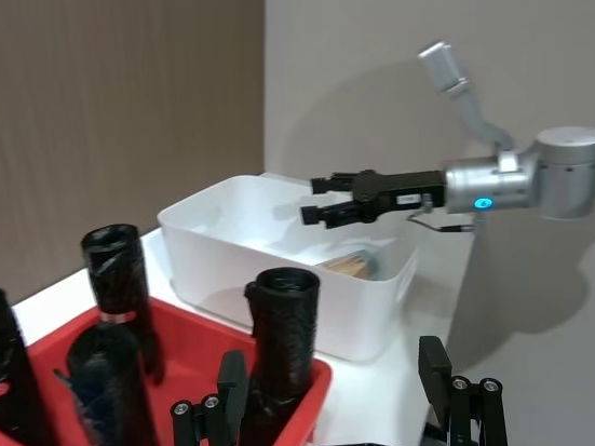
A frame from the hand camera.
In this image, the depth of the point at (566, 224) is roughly 0.77m.
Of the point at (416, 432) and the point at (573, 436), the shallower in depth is the point at (416, 432).
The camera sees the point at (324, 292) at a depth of 0.43m.
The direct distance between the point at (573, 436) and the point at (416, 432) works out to 0.79m.
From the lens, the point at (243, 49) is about 0.84m away.
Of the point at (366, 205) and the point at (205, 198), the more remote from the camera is the point at (205, 198).
